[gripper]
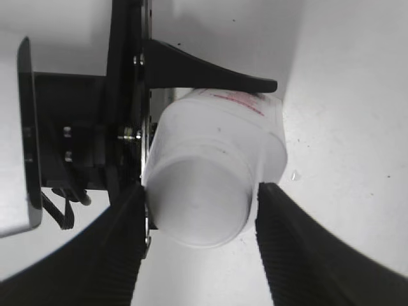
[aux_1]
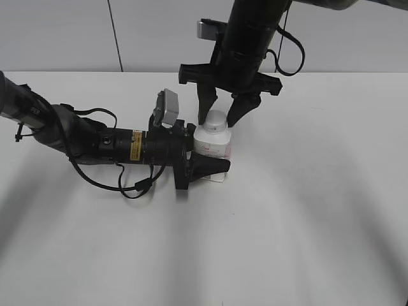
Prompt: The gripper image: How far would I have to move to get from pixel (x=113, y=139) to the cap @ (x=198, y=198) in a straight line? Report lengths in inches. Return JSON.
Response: {"value_in": 2.5}

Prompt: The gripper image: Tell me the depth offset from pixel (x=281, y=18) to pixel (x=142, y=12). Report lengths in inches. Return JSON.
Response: {"value_in": -1.2}

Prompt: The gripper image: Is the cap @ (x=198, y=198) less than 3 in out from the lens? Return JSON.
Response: {"value": false}

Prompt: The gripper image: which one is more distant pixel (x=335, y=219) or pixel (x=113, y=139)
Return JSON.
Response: {"value": "pixel (x=335, y=219)"}

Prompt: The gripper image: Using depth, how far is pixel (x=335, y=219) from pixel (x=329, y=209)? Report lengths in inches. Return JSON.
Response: {"value_in": 0.4}

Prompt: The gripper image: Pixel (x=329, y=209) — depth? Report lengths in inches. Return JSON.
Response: {"value_in": 9.2}

